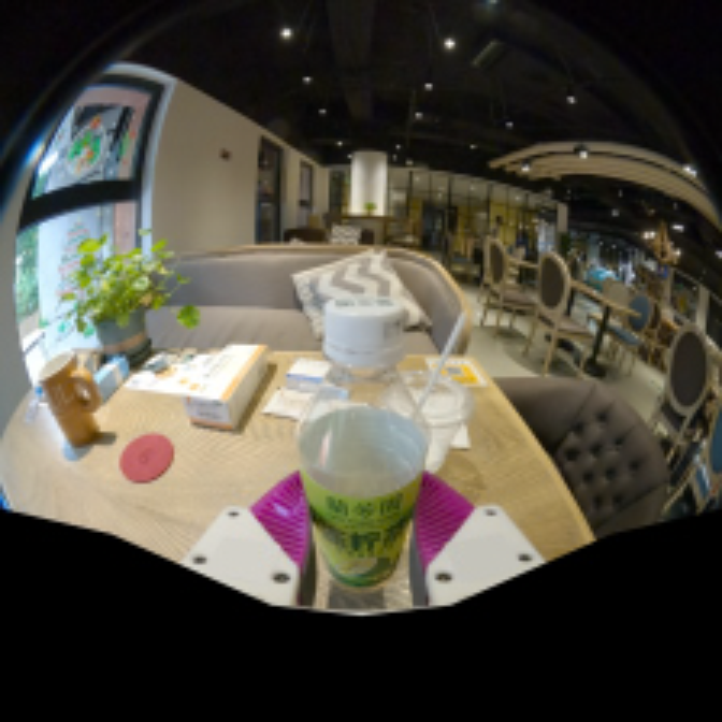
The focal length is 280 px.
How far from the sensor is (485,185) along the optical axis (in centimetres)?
495.6

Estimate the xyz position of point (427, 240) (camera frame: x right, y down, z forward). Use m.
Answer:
(1.392, -2.589, 5.623)

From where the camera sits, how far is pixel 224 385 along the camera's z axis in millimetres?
339

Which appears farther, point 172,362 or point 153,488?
point 172,362

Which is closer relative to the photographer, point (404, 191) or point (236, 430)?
point (236, 430)

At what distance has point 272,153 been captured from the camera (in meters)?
3.212

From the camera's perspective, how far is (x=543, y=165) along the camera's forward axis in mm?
3447

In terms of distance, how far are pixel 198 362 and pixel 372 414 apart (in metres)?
0.515

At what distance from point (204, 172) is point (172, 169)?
1.657 ft

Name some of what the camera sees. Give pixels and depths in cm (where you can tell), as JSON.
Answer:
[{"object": "green bottle", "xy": [362, 517], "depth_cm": 9.7}, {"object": "green potted plant", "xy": [124, 291]}, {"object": "grey sofa", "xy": [243, 298], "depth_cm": 139.8}, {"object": "white box", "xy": [201, 385], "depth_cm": 33.2}, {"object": "wooden counter", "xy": [195, 491], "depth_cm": 24.0}, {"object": "pink round coaster", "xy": [146, 459], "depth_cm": 25.9}]

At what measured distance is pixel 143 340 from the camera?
18.75 inches

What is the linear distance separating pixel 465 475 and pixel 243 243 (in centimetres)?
335.7

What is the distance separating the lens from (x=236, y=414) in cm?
34.3

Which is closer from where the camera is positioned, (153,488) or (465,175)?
(153,488)

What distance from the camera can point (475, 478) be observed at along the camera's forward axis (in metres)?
0.290

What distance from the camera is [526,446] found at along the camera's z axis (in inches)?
13.12

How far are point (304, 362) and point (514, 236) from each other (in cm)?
675.7

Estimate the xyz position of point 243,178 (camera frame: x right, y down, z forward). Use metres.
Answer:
(-1.362, -2.059, 2.499)
